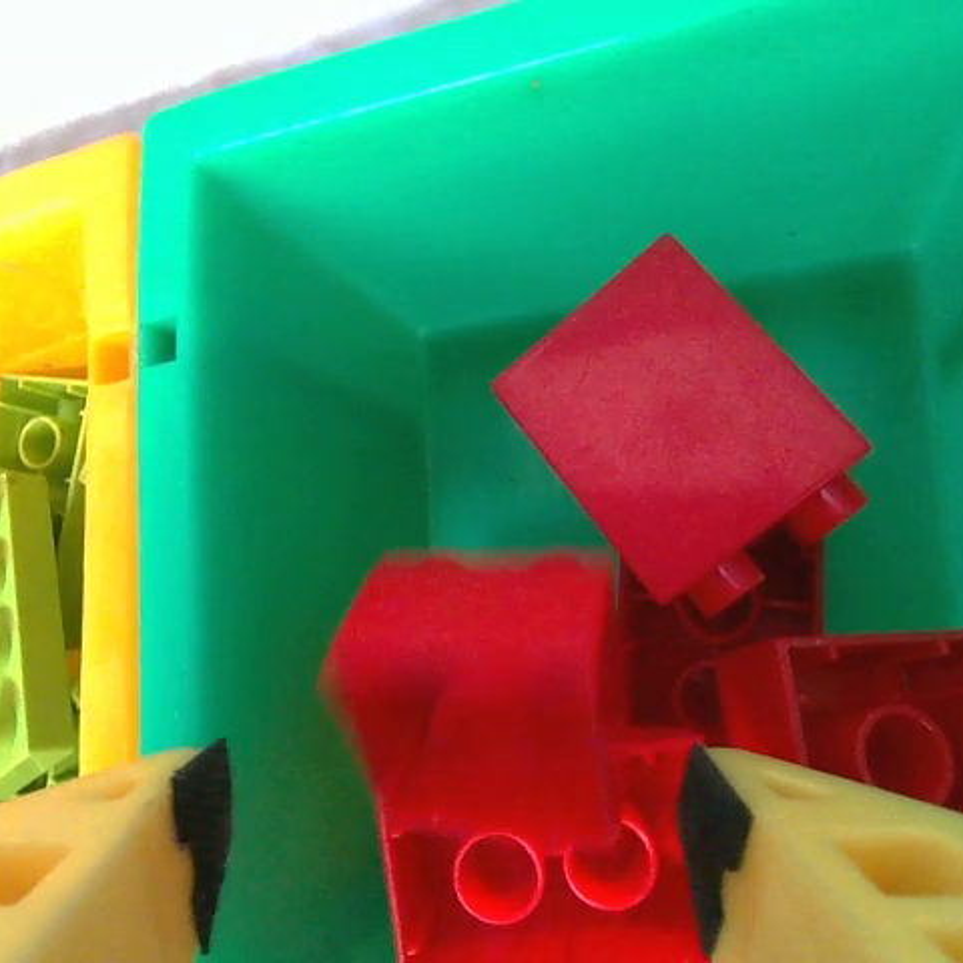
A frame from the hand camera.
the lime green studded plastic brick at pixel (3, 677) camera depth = 6 inches
